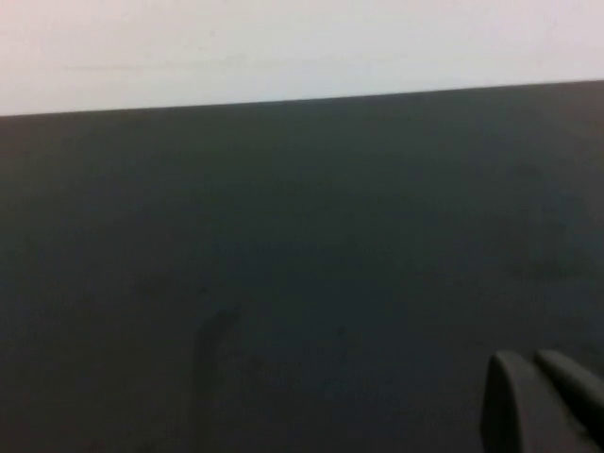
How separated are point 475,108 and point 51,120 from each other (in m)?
0.442

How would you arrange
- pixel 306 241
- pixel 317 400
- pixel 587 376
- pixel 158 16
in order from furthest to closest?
pixel 158 16 > pixel 306 241 > pixel 317 400 > pixel 587 376

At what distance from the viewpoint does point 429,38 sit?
2.009 feet

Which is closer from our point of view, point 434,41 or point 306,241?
point 306,241

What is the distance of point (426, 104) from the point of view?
2.043ft

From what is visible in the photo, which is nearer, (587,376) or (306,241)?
(587,376)

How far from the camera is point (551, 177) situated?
511 millimetres

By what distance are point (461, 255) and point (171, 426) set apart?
23.9 cm

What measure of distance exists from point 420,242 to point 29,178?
34.0 cm

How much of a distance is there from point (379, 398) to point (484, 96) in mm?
424

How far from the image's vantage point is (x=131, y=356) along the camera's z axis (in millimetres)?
356

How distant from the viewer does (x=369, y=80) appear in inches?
25.00

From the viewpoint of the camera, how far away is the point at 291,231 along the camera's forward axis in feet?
1.480

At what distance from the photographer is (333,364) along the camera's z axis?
0.352 metres

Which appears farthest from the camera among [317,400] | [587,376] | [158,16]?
[158,16]

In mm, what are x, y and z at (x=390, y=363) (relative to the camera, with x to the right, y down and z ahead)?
(55, 77, 352)

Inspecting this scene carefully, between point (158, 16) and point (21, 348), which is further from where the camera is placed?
point (158, 16)

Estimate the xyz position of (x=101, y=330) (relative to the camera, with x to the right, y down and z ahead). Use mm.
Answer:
(-128, 59, 371)

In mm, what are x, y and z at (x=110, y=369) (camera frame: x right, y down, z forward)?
(-114, 79, 348)

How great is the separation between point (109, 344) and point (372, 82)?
0.416 meters

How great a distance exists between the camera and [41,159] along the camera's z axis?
529mm

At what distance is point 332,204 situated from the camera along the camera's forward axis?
0.480 m

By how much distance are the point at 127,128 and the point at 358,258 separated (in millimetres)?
290
